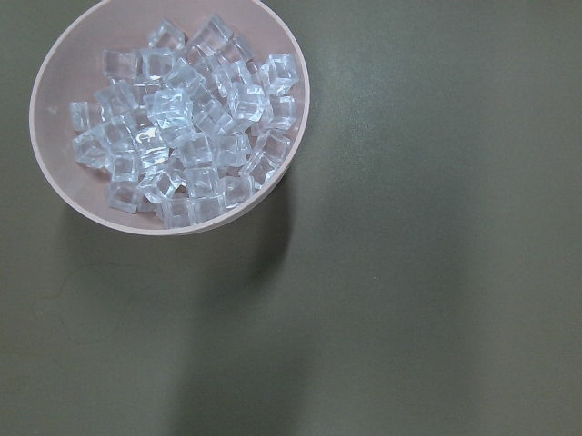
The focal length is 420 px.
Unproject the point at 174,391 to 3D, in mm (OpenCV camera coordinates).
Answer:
(-96, 143, 341)

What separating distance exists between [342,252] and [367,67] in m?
0.182

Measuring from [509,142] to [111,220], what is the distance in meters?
0.343

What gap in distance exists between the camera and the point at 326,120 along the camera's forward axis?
393mm

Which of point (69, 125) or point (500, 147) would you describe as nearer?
point (69, 125)

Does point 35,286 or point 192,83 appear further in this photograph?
point 35,286

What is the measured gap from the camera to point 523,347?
33.9 cm

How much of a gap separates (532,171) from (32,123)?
406 mm

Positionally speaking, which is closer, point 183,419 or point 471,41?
point 183,419

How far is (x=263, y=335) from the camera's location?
34.9 centimetres

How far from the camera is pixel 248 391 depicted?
339 mm

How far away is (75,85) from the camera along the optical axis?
0.332 metres

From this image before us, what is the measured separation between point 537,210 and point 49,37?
499mm

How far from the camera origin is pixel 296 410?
0.335 m

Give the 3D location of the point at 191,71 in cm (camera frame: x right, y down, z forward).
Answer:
(-8.1, -11.7, 33.7)

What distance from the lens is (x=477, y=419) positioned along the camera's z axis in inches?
12.91

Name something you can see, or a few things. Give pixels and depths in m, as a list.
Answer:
- pink bowl (63, 91): 0.324 m
- ice (182, 127): 0.325 m

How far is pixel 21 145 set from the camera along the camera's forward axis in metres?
0.400
